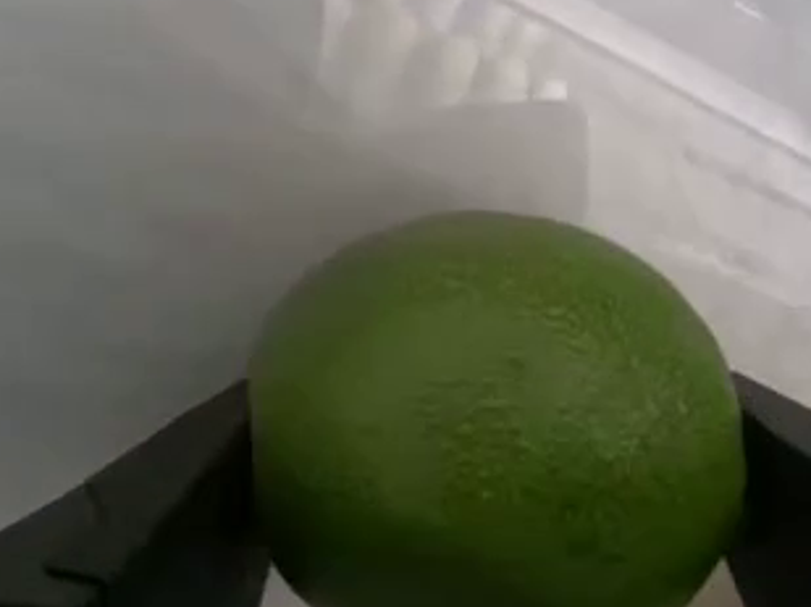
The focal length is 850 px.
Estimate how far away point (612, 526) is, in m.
0.077
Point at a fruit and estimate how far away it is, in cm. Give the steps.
Pixel: (499, 442)
Edges: (256, 456), (738, 426)
Size in the image = sqrt((738 - 256)^2 + (456 - 426)^2) = 483 px
Actual size ≈ 4.8 cm
Distance = focal length * actual size / size in the image = 850 * 4.8 / 483 = 8.4 cm
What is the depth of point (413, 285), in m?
0.084
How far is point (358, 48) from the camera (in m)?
0.111
